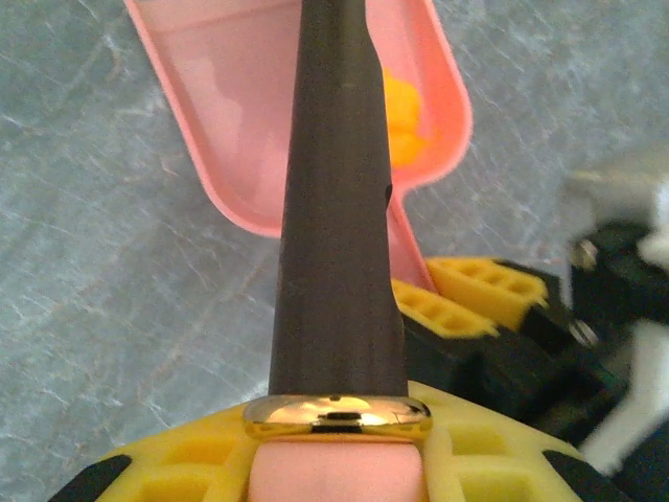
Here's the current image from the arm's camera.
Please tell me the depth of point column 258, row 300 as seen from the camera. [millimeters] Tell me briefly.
It's 221 mm away.
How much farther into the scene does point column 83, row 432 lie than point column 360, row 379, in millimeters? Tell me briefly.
Approximately 135 mm.
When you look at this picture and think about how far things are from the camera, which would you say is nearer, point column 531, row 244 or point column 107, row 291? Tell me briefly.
It looks like point column 107, row 291 is nearer.
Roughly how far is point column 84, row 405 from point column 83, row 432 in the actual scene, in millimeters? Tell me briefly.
Around 14 mm.
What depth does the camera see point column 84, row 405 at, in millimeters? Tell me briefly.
Roughly 198 mm from the viewpoint.
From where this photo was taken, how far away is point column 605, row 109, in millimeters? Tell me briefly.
Depth: 285 mm.
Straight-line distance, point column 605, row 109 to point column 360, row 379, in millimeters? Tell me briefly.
It comes to 314 mm.
